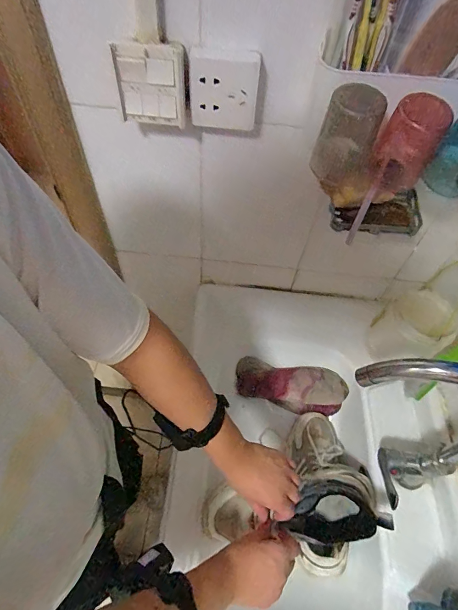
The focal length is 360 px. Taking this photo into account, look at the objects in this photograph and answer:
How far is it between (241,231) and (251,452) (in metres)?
0.399

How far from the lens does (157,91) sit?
43.6cm

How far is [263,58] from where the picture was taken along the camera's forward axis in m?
0.416

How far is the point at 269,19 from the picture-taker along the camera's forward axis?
0.388 metres

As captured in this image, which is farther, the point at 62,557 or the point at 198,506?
the point at 198,506

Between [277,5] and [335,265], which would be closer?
[277,5]

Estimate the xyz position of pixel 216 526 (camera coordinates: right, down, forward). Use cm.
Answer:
(-1.9, 34.8, 57.2)

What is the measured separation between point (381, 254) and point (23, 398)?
64.5 centimetres

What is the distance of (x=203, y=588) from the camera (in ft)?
1.444

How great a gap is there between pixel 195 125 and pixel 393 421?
2.055 ft

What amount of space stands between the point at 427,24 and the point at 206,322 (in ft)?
1.910

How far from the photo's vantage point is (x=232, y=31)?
0.409m

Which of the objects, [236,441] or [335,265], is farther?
[335,265]

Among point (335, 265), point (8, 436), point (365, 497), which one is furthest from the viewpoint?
point (335, 265)

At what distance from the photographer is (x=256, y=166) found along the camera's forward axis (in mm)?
578

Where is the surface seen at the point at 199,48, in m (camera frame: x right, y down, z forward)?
(-0.034, -0.298, 0.423)

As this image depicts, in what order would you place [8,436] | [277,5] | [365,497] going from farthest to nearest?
[365,497], [277,5], [8,436]

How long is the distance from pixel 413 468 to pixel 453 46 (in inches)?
21.72

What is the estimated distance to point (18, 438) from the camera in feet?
0.980

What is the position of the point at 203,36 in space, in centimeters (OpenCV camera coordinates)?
(-2.9, -30.7, 41.7)

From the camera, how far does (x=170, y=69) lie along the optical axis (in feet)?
1.374

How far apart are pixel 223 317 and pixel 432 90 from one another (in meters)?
0.530

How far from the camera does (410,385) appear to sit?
592 millimetres
